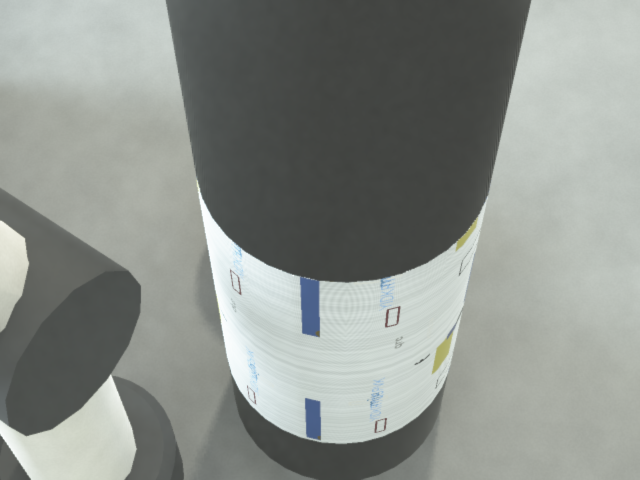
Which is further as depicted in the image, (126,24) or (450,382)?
(126,24)

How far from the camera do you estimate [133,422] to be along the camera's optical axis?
0.392 meters

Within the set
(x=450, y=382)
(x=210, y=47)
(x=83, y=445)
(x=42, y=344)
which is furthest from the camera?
(x=450, y=382)

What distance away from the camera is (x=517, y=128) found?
51.4cm

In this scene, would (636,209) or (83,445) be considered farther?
(636,209)

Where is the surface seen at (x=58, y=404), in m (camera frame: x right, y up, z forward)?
(-0.072, -0.045, 0.288)

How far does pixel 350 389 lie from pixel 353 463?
0.067 metres

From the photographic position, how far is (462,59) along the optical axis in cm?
22.4

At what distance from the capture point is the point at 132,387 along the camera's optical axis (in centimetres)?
40.2

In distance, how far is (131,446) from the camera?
0.379m

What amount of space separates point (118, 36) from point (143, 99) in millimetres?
47

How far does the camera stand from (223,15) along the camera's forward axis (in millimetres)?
223

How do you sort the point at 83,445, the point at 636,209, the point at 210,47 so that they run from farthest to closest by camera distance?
the point at 636,209, the point at 83,445, the point at 210,47

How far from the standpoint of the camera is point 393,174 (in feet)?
0.810

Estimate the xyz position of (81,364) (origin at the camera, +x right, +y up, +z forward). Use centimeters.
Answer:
(-6.6, -3.4, 28.8)

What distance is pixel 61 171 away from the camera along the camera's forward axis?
19.71 inches

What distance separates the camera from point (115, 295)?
28.4cm

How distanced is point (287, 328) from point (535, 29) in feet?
0.982

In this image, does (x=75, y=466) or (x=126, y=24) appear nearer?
(x=75, y=466)

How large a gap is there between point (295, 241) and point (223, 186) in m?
0.024

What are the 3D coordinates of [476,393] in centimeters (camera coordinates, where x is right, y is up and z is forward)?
(6.5, -6.4, 43.6)

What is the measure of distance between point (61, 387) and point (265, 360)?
0.079 m

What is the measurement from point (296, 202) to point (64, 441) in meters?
0.127
